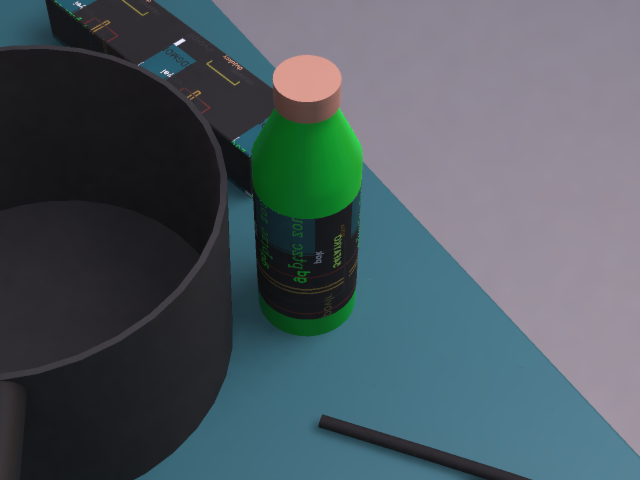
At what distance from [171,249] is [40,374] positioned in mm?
191

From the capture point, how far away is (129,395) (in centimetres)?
51.8

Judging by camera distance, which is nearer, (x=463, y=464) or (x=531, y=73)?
(x=463, y=464)

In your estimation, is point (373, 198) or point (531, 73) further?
point (531, 73)

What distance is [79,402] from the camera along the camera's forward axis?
1.647ft

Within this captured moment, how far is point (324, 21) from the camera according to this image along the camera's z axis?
2183 millimetres

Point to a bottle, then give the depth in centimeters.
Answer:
(307, 201), 54.5 centimeters

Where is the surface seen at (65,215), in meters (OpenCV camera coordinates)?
(-0.143, -0.014, 0.674)

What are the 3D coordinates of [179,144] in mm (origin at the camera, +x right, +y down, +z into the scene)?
(-71, -48, 604)

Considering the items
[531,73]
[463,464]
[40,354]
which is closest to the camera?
[463,464]

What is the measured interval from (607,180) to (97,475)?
1.512 meters

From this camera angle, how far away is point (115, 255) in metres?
0.656

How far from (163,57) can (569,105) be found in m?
1.441

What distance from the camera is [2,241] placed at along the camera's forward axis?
0.662 meters

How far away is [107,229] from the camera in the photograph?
66.8cm

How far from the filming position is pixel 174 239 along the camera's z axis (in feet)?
2.177

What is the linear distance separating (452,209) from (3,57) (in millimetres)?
1349

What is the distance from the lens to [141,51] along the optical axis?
71.4cm
